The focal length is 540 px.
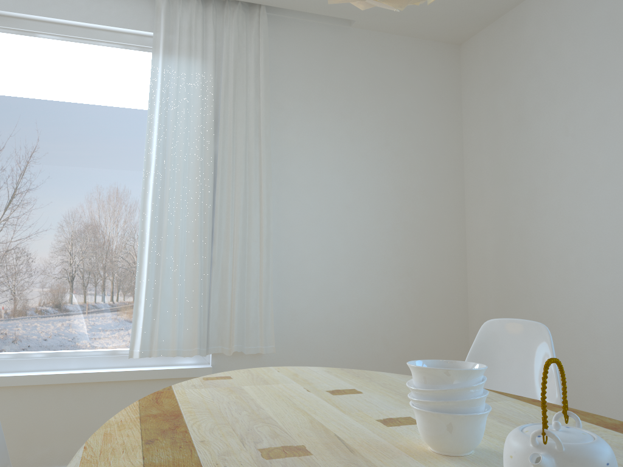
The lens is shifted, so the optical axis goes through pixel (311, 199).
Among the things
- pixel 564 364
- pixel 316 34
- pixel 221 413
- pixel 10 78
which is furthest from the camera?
pixel 316 34

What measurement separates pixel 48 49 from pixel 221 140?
3.61 feet

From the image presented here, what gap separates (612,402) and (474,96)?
80.1 inches

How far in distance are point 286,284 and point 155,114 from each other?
125 cm

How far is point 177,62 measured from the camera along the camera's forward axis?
3118mm

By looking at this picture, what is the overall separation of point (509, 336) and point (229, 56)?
2.23 meters

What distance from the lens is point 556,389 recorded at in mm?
1787

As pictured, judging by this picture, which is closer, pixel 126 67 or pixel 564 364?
pixel 564 364

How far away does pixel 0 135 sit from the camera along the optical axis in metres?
2.93

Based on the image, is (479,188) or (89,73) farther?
(479,188)

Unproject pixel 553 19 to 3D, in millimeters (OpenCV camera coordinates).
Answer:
(1349, -1004, 3004)

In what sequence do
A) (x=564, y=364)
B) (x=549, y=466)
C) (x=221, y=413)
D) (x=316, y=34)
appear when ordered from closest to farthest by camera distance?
(x=549, y=466), (x=221, y=413), (x=564, y=364), (x=316, y=34)

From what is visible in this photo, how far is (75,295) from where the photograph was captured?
2.94 metres

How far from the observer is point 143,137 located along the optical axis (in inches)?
125

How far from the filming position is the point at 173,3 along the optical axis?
126 inches

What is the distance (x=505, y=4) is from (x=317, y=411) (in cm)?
286

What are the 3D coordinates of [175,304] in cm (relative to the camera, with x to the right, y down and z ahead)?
(-73, 56, 290)

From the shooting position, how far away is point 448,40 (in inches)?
149

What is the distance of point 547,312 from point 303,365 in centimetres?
141

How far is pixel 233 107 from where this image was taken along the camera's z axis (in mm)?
3200

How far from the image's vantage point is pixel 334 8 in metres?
3.35

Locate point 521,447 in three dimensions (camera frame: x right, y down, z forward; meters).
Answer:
(0.28, 0.34, 0.73)
